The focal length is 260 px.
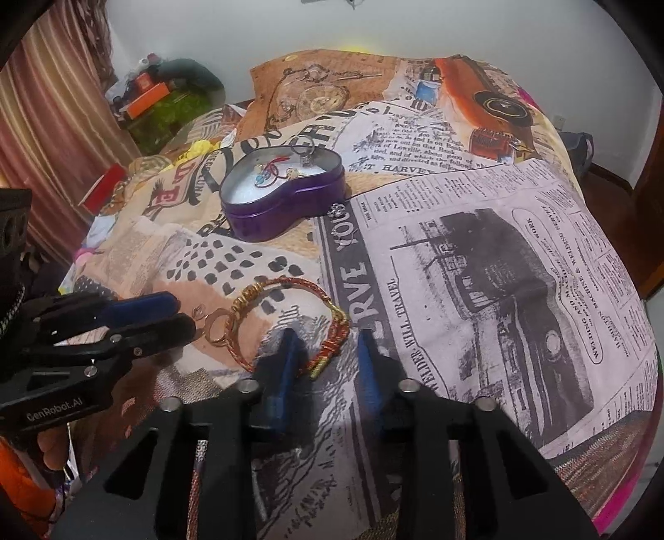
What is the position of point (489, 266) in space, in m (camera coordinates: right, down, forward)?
(0.103, -0.005, 0.135)

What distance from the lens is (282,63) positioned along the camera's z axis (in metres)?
0.50

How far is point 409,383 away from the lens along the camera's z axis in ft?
0.26

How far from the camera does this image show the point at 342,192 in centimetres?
19.9

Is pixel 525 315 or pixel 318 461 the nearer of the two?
pixel 318 461

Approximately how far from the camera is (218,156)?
0.31m

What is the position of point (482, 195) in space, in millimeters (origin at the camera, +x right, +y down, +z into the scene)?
(133, -66, 177)

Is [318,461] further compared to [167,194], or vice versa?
[167,194]

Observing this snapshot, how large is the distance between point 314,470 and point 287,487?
0.01 metres

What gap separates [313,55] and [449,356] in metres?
0.76

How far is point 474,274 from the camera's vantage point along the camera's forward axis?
135mm

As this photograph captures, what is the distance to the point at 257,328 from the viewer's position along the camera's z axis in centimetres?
13.0

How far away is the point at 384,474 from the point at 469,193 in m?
0.20

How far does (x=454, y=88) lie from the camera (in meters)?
0.45

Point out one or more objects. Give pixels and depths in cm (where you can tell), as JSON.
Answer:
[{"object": "silver ring", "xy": [337, 209]}, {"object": "striped curtain", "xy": [50, 125]}, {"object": "red-and-gold bracelet", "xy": [291, 283]}, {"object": "larger gold ring", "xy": [216, 328]}, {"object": "small pale ring", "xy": [199, 310]}, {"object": "purple heart-shaped tin", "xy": [266, 220], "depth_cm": 17.5}]

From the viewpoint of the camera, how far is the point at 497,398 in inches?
3.52

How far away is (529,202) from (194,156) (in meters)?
0.67

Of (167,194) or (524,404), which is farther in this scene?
(167,194)
